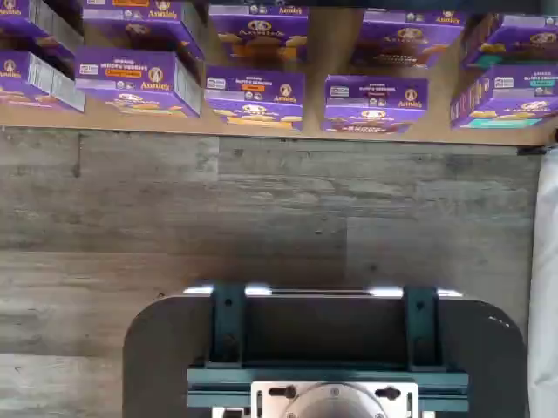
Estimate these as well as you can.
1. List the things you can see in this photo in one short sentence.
There are purple boxes, a shelf, a wood-look floor, something white at the right edge and a dark device with a silver plate.
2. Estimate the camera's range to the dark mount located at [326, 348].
26.6in.
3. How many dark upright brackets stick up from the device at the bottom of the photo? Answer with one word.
Two
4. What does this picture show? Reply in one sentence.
A view from above of rows of purple Annie's boxes on a shelf, with a grey wood-look floor in the middle and part of a dark device with metal parts at the bottom.
